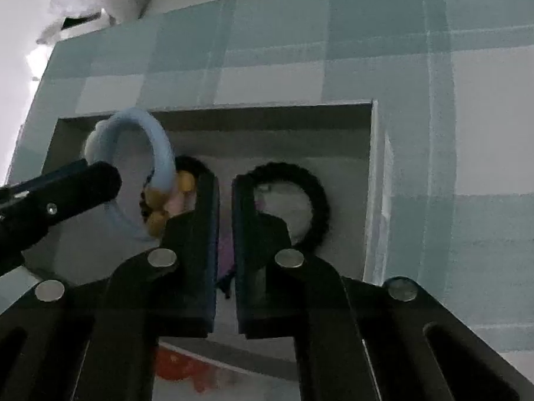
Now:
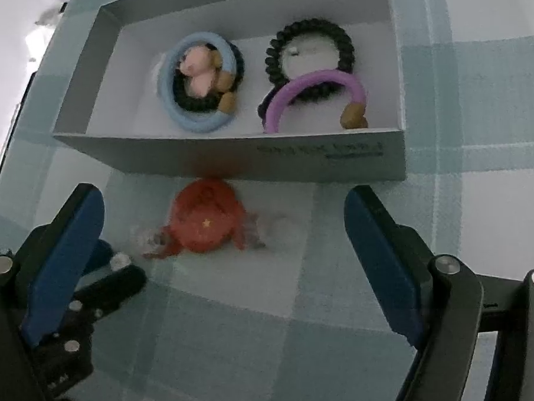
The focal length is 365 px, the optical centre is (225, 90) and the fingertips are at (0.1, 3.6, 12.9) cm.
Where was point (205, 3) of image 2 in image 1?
[170, 130]
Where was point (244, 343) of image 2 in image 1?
out of view
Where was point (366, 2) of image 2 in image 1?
[354, 144]
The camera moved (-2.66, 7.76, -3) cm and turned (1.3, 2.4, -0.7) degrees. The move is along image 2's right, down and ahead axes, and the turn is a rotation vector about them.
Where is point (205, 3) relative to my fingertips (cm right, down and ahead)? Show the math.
Same point in image 1: (170, 130)
Lens distortion: small
Corrected for the turn = (170, 130) rotated by (-1.3, -2.4, 0.7) degrees = (154, 138)
Disparity in y = 138 − 3 = 135 px
Pixels from centre = 138 − 90 = 48 px
Depth = (focal length × move down − pixels from centre × move ahead) / disparity = (365 × 7.76 − 48 × (-3)) / 135 = (2832.4 − (-144)) / 135 = 2976.4 / 135 = 22.0 cm
Right of the camera ≈ -1.3 cm
Down from the camera ≈ -5.4 cm
From the fingertips = (right, down, depth) − fingertips = (-1.3, -5.4, 22.0) − (0.1, 3.6, 12.9) = (-1.4, -9.0, 9.1) cm
If I closed now, would that point be between the fingertips? no
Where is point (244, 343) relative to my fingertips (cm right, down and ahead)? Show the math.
Same point in image 1: out of view, so can't triangulate
Depth ≈ 14.8 cm
Right of the camera ≈ 0.9 cm
Down from the camera ≈ 12.4 cm
From the fingertips = (right, down, depth) − fingertips = (0.9, 12.4, 14.8) − (0.1, 3.6, 12.9) = (0.8, 8.8, 1.9) cm
If I closed now, would that point be between the fingertips? no
